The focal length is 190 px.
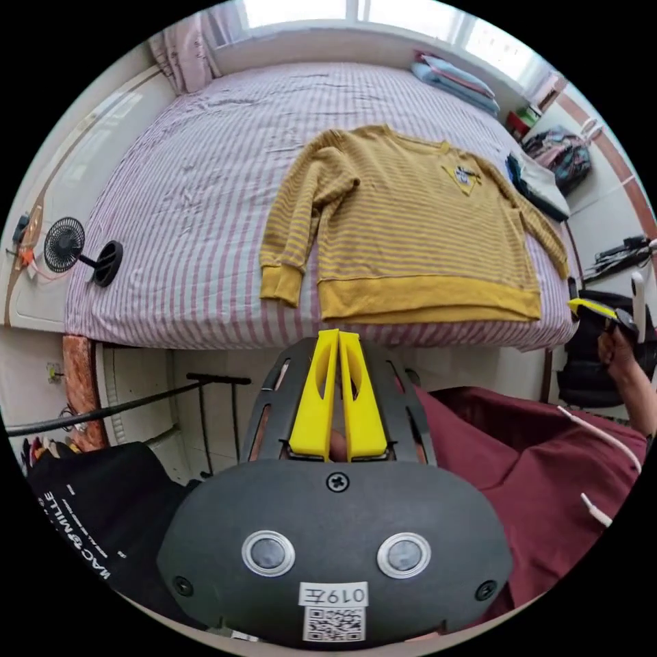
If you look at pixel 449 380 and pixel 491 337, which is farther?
pixel 449 380

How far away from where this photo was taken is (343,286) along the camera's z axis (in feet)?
1.105

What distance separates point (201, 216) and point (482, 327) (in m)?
0.713

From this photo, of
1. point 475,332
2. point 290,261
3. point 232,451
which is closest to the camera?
point 290,261

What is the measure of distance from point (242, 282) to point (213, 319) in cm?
9.4

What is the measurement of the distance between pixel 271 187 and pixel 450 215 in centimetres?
43.1

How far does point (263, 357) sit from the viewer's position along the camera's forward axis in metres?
0.840

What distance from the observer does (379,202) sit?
0.350 m

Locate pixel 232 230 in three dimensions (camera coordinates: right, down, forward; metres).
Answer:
(-0.217, -0.224, 0.354)

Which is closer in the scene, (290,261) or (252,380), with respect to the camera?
(290,261)

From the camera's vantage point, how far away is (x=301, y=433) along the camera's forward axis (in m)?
0.066

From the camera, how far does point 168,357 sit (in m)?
0.765

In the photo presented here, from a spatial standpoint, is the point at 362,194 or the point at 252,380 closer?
the point at 362,194

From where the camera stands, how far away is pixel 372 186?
0.350 meters

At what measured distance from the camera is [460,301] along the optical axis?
33.7 cm

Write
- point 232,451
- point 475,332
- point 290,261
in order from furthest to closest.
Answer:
point 232,451
point 475,332
point 290,261

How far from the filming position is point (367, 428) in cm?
6.8

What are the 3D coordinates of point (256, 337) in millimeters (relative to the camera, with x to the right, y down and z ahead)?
(-147, 7, 363)

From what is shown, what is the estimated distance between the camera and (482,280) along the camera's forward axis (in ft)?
1.134

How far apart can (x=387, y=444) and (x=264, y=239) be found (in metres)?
0.388

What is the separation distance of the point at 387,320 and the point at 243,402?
787 millimetres

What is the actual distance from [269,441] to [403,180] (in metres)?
0.543

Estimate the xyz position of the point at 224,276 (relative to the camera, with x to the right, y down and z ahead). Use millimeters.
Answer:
(-214, -113, 340)
